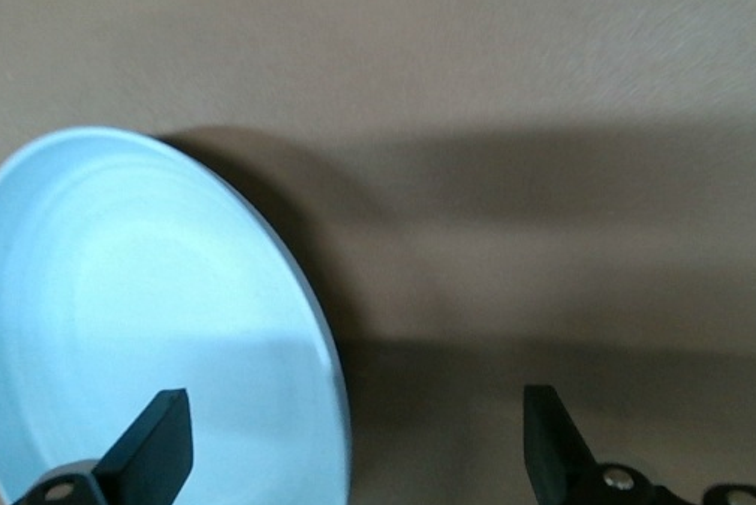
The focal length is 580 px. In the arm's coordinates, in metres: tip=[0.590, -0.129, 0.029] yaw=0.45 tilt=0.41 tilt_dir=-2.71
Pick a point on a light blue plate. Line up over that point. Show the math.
Light blue plate: pixel (145, 328)
Where the gripper would land: (407, 351)
Error right in the picture: about -0.118 m
Error up in the picture: about -0.007 m (measured in the arm's xy plane; from this camera angle, the point appears above the landing spot)
Picture right, in the arm's axes = (cos(yaw), sin(yaw)) = (cos(0.45), sin(0.45)) = (0.900, 0.435)
Picture up, in the arm's axes = (-sin(yaw), cos(yaw)) = (-0.435, 0.900)
Move = error right * picture right + error up * picture up = -0.118 * (0.900, 0.435) + (-0.007) * (-0.435, 0.900) = (-0.103, -0.058) m
New position = tip + move = (0.590, -0.129) + (-0.103, -0.058) = (0.487, -0.187) m
Length of the move = sqrt((-0.103)^2 + (-0.058)^2) = 0.118 m
Lined up to begin with (within 0.02 m)? 0.118 >= 0.02, so no
